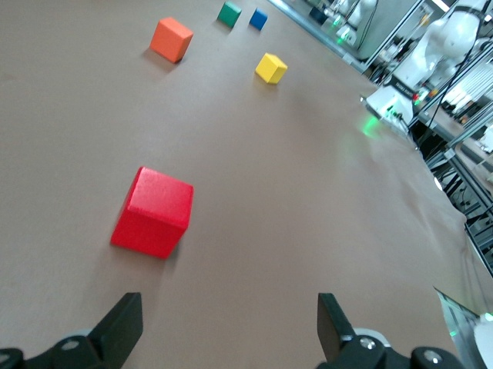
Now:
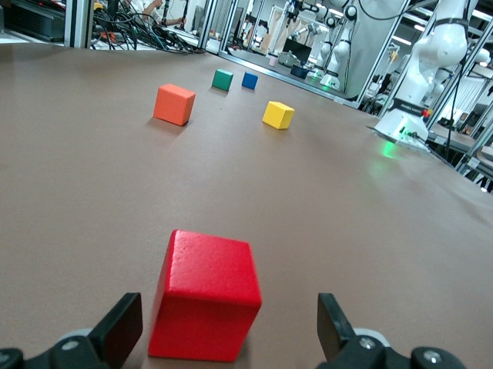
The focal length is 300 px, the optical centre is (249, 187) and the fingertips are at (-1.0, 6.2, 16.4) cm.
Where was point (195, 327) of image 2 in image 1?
[142, 232]
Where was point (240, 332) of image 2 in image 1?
[171, 242]
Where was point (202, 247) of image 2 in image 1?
[158, 183]
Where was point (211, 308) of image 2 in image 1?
[154, 223]
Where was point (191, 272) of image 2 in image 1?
[146, 198]
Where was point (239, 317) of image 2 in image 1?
[172, 232]
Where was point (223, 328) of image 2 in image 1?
[160, 237]
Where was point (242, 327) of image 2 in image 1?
[172, 239]
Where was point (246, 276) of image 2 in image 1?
[183, 208]
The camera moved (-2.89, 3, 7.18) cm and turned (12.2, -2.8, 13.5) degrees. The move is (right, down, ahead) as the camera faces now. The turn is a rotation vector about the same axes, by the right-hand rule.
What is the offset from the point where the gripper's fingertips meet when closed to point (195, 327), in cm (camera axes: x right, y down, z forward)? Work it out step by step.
Match in image 1: (142, 232)
Lens distortion: small
Without the rotation = (142, 232) rotated by (-12.2, 2.8, -13.5) degrees = (174, 323)
Disparity in x = 174 − 195 = -21 px
Pixels from centre = 174 − 249 = -75 px
Depth = (focal length × move right − pixels from centre × move ahead) ÷ disparity = (300 × (-2.89) − (-75) × 7.18) ÷ (-21) = (-867 − (-538.5)) ÷ (-21) = -328.5 ÷ (-21) = 15.6 cm
Right of the camera = (x − centre x) × depth ÷ focal length = (195 − 249) × 15.6 ÷ 300 = -2.8 cm
Down from the camera = (y − centre y) × depth ÷ focal length = (327 − 187) × 15.6 ÷ 300 = 7.3 cm
From the fingertips = (right, down, depth) − fingertips = (-2.8, 7.3, 15.6) − (-1.0, 6.2, 16.4) = (-1.8, 1.1, -0.8) cm
Between the fingers? maybe
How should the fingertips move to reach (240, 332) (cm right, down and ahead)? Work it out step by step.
Match in image 1: (171, 242)
Lens distortion: small
Without the rotation = (171, 242) rotated by (-12.2, 2.8, -13.5) degrees = (205, 327)
Disparity in x = 205 − 240 = -35 px
Pixels from centre = 205 − 249 = -44 px
Depth = (focal length × move right − pixels from centre × move ahead) ÷ disparity = (300 × (-2.89) − (-44) × 7.18) ÷ (-35) = (-867 − (-315.92)) ÷ (-35) = -551.08 ÷ (-35) = 15.7 cm
Right of the camera = (x − centre x) × depth ÷ focal length = (240 − 249) × 15.7 ÷ 300 = -0.5 cm
Down from the camera = (y − centre y) × depth ÷ focal length = (332 − 187) × 15.7 ÷ 300 = 7.6 cm
From the fingertips = (right, down, depth) − fingertips = (-0.5, 7.6, 15.7) − (-1.0, 6.2, 16.4) = (0.5, 1.4, -0.7) cm
Between the fingers? maybe
